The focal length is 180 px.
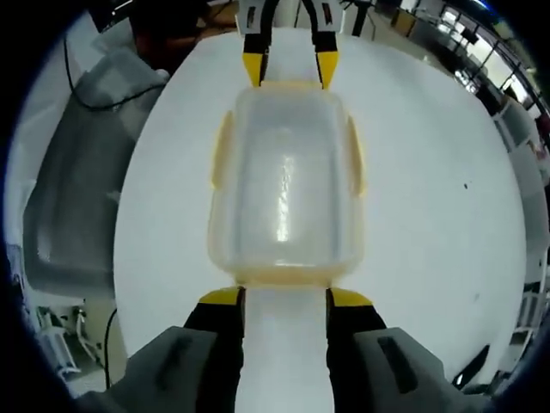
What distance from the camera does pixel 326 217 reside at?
0.189 metres

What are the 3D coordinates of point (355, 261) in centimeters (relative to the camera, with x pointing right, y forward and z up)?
(7.7, 17.7, -5.5)

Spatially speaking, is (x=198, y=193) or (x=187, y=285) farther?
(x=198, y=193)

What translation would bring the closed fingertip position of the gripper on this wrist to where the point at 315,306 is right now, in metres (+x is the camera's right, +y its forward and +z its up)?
(0.023, 0.038, -0.045)

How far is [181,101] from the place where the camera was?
0.240 meters

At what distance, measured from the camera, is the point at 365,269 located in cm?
17.5

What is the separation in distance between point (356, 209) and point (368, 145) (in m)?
0.092

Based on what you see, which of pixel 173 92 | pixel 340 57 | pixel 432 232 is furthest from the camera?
pixel 340 57

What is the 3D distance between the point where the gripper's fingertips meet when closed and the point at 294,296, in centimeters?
5.3

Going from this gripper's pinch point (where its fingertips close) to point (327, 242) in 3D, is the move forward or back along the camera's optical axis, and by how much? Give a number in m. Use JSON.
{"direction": "forward", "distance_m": 0.055}

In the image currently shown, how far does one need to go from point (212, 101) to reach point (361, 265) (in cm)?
30.5

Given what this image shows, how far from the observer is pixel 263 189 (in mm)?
197

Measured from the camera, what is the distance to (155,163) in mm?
208

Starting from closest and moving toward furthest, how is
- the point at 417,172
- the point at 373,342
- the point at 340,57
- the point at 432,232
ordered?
the point at 373,342
the point at 432,232
the point at 417,172
the point at 340,57

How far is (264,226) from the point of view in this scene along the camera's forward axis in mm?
187

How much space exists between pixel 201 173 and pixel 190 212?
0.160 ft

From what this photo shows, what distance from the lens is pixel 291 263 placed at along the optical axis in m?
0.177

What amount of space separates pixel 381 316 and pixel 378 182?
16.0 cm

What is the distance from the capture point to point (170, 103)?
240 millimetres

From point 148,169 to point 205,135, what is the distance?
0.328 ft

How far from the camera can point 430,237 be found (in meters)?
0.181

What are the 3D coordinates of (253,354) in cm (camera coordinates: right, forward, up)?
(-3.1, 15.1, -15.9)

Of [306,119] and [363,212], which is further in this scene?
[306,119]

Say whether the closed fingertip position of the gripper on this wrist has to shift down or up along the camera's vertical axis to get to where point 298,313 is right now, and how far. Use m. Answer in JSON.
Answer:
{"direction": "down", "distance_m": 0.051}

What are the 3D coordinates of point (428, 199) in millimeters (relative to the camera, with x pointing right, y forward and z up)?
(204, 194, 14)

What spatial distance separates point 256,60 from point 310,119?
112 millimetres

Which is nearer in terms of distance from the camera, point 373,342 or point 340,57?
point 373,342
